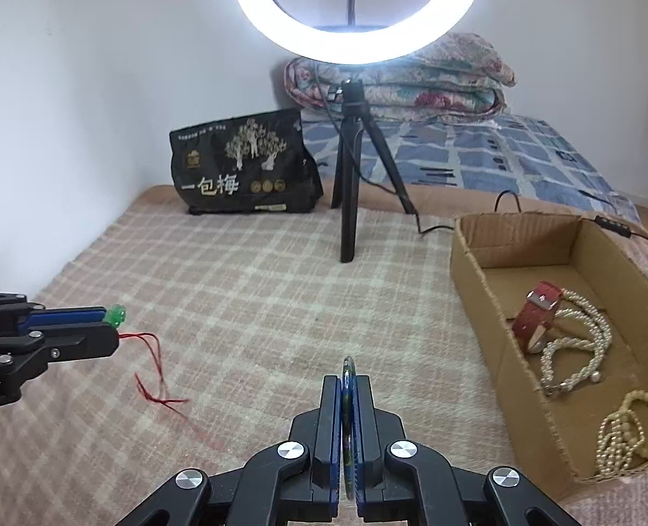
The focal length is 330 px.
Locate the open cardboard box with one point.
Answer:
[480,293]

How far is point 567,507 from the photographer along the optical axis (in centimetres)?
11.7

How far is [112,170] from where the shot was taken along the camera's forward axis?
0.54 m

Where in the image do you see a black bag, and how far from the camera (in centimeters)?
(245,164), 45.5 centimeters

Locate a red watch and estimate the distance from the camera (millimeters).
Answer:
[537, 314], 193 millimeters

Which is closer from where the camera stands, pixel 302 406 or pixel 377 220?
pixel 302 406

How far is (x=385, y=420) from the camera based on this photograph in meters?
0.09

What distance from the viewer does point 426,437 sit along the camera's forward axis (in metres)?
0.18

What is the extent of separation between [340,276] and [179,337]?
6.79 inches

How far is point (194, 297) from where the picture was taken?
0.34 m

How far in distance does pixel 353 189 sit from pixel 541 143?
840 millimetres

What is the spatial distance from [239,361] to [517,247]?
295 mm

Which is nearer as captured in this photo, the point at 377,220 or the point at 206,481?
the point at 206,481

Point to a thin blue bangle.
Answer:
(348, 373)

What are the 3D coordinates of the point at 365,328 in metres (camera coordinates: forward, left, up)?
(0.274, -0.035, -0.055)

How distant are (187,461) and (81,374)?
176 mm

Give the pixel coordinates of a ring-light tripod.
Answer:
[349,180]

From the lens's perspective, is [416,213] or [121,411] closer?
[121,411]

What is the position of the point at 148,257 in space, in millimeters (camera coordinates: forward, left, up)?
(426, 252, 13)

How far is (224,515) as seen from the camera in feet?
0.19

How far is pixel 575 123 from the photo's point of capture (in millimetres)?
1095

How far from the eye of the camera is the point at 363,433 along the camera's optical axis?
0.08 m

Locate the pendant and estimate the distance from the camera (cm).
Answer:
[115,315], 15.3 cm
